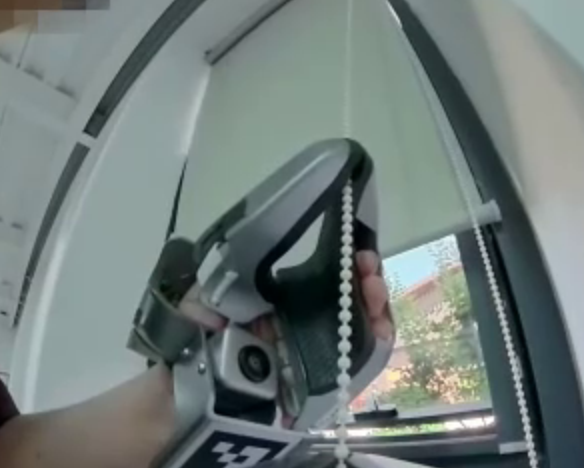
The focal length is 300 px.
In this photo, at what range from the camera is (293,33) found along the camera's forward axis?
0.862 meters

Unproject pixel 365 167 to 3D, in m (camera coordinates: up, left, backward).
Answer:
(0.035, -0.036, -0.154)

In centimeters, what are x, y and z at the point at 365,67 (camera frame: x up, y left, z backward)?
(32.8, -12.8, -56.6)

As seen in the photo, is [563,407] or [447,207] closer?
[563,407]

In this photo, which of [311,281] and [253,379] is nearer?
[253,379]

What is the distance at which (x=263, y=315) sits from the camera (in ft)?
0.565

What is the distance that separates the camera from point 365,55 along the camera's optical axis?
58.6 cm

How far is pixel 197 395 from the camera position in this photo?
0.119 m

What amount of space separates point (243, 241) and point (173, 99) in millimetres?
1047

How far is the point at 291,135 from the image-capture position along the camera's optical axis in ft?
2.023

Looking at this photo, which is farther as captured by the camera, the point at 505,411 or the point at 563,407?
the point at 505,411

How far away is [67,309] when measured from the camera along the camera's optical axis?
54.2cm

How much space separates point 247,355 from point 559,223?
11.10 inches

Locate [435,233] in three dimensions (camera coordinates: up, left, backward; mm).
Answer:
(6, -166, -334)

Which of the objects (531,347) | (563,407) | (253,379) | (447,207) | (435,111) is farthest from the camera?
(435,111)

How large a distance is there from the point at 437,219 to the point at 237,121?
0.637 metres

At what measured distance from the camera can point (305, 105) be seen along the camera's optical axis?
0.634 meters

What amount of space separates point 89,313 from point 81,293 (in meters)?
0.044

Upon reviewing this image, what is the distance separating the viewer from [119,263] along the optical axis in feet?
2.206

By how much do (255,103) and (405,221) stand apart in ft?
1.908

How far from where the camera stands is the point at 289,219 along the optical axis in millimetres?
149

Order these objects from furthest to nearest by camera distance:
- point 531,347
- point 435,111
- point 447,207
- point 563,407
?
point 435,111 > point 447,207 > point 531,347 > point 563,407

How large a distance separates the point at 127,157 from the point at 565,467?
39.74 inches
